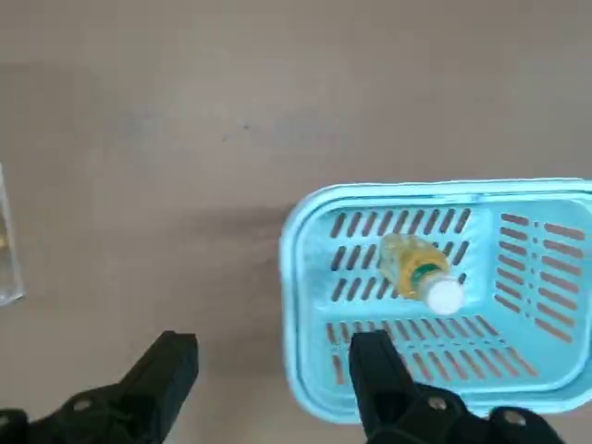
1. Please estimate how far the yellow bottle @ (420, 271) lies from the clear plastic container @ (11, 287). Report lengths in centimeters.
54.6 cm
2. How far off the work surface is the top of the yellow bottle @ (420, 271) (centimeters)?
16.1 cm
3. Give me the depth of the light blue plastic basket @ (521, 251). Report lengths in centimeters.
44.5 cm
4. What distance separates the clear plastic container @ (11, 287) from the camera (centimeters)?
49.6 cm
